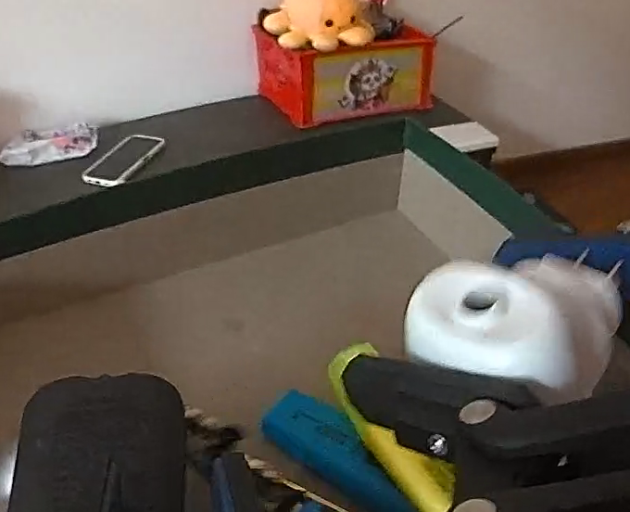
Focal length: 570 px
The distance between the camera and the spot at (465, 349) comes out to 122mm.
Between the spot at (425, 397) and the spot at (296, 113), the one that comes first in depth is the spot at (425, 397).
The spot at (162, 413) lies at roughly 140mm from the camera.
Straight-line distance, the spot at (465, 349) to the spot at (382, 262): 159mm.
